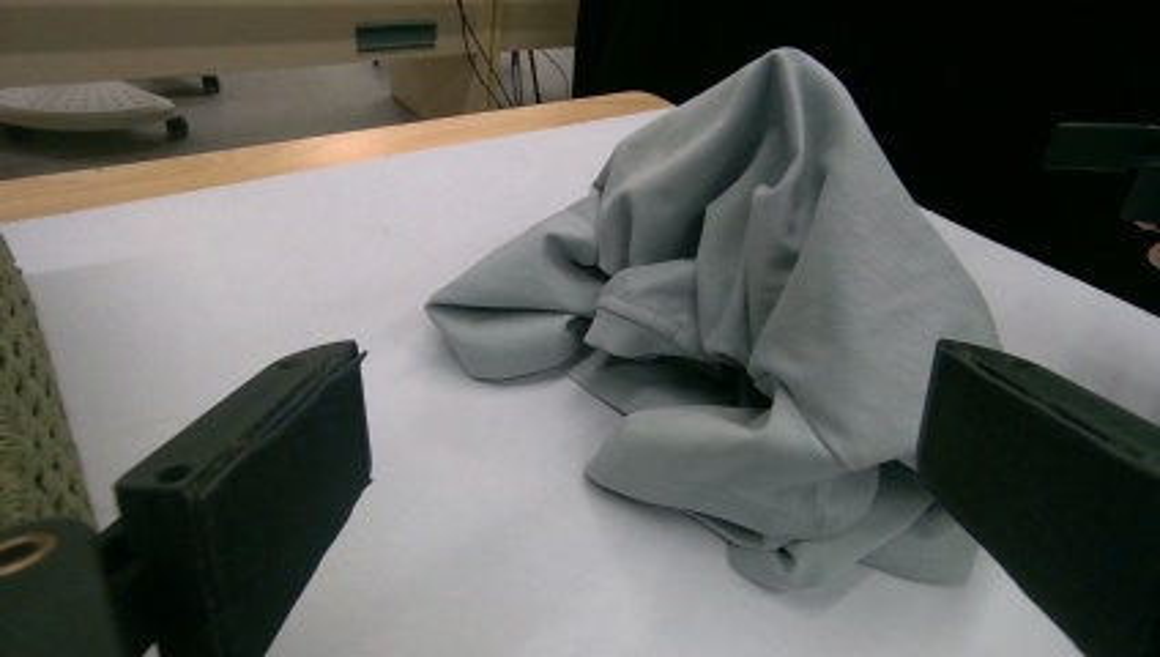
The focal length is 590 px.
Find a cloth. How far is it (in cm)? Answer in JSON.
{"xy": [742, 291], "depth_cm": 24.5}
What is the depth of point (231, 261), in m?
0.333
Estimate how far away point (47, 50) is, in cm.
110.8
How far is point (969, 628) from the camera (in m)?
0.229
